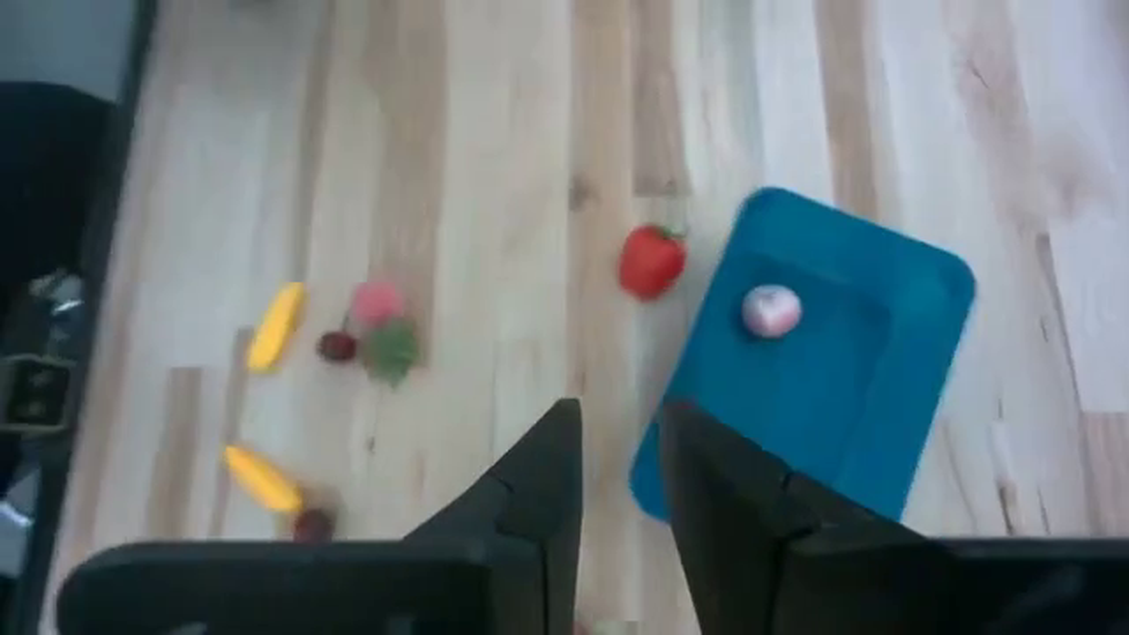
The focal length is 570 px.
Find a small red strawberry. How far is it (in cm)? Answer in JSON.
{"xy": [653, 258], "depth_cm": 34.0}
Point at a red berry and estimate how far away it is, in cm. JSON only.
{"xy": [336, 343], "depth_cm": 35.3}
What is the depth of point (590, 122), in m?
0.396
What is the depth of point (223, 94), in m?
0.420
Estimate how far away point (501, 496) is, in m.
0.067
